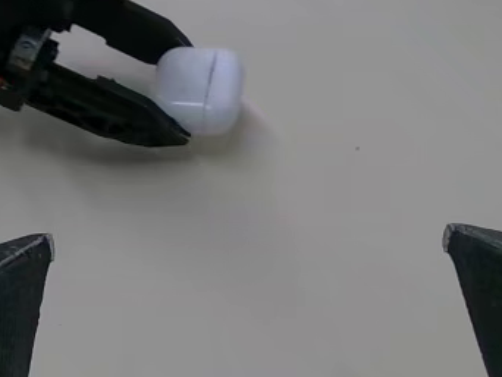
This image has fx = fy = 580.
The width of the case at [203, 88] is 4 cm.
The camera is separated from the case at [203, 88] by 27 cm.
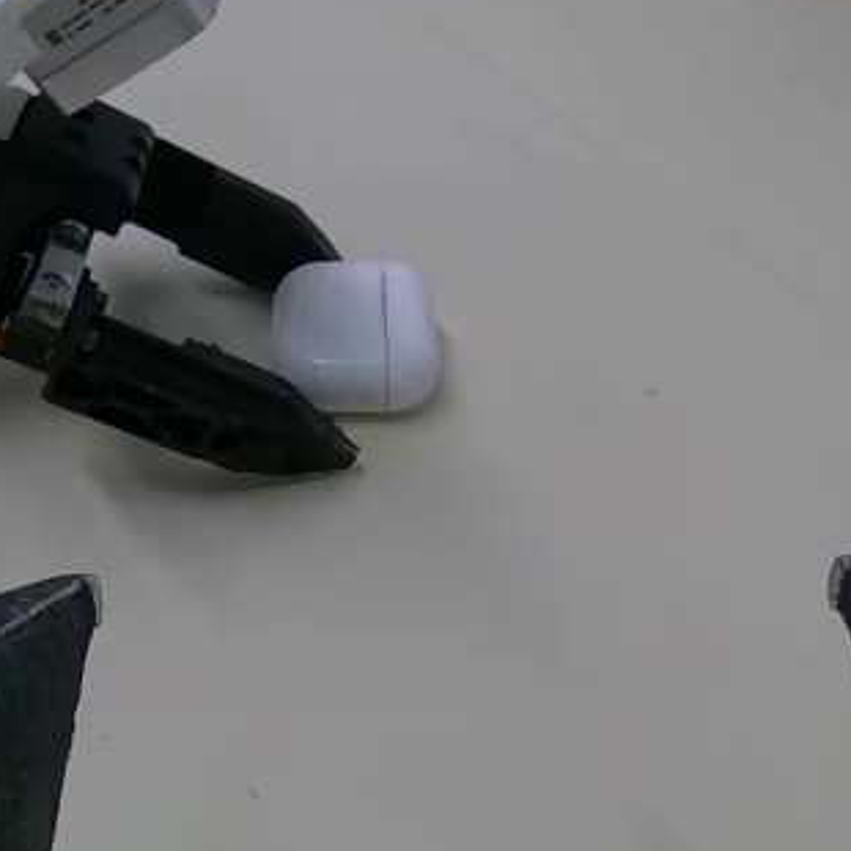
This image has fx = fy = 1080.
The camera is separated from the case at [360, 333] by 28 cm.
